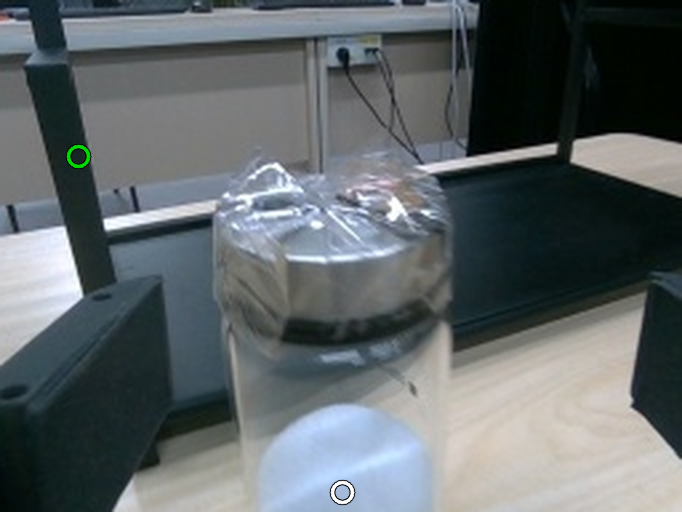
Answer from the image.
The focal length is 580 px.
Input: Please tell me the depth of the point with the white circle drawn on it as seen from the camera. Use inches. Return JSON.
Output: {"estimate_in": 5.2}
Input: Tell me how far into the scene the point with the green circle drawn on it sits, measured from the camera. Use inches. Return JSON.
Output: {"estimate_in": 6.2}
